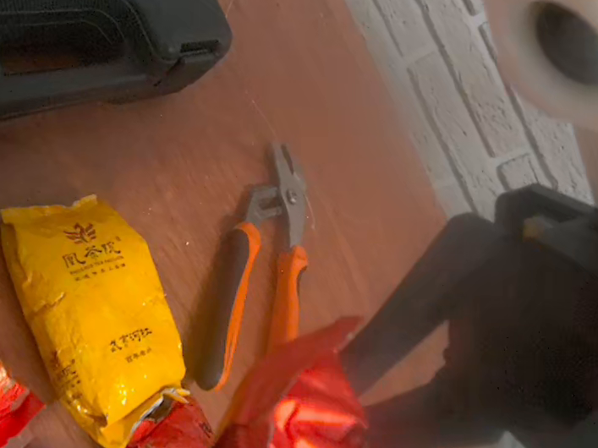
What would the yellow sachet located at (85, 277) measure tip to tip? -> About 10.3 centimetres
